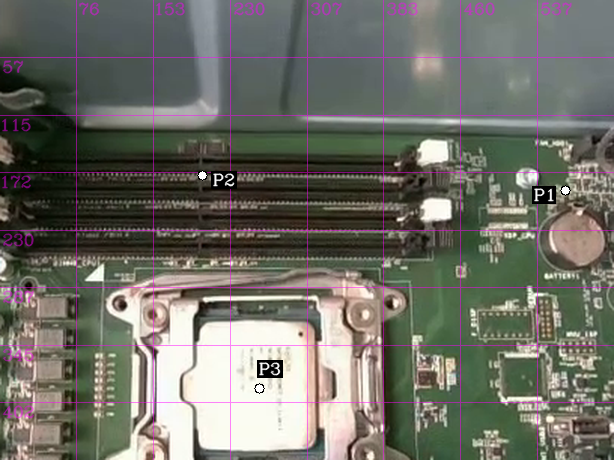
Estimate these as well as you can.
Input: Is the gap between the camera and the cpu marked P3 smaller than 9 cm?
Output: no
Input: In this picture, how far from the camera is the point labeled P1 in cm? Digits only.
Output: 23.1
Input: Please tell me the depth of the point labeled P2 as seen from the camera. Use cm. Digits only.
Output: 21.6
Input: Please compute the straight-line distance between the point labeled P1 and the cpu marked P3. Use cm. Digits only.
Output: 13.5
